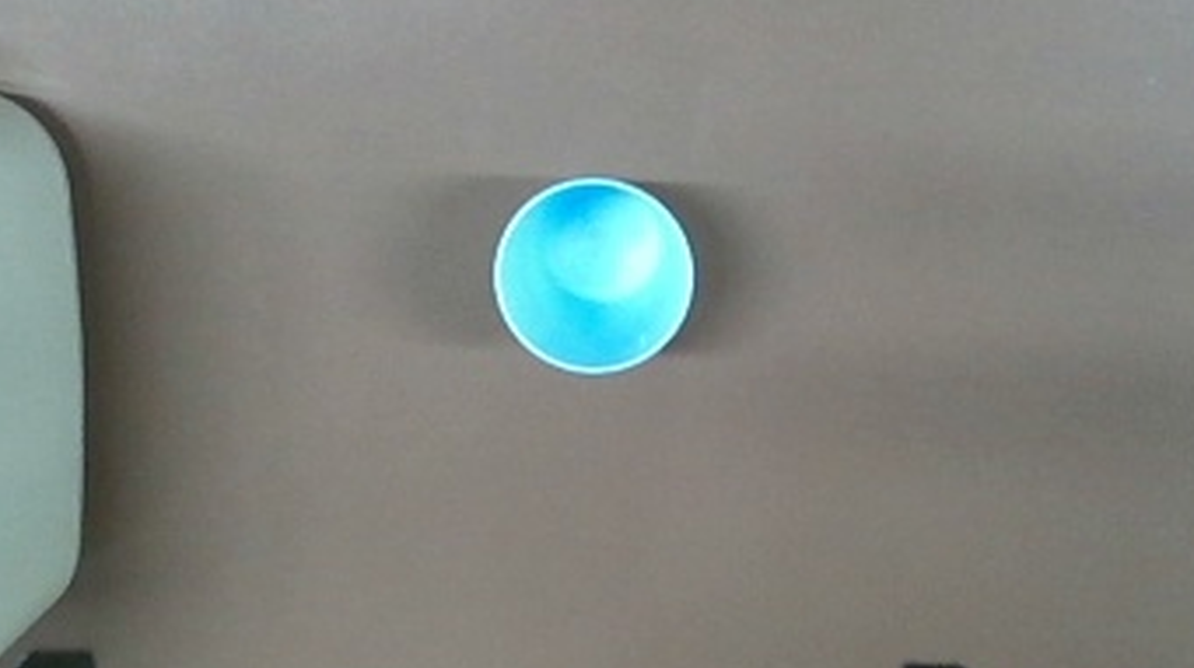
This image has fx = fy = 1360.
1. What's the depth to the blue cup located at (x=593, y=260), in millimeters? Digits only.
603
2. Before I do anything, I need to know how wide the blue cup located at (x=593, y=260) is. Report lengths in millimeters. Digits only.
82
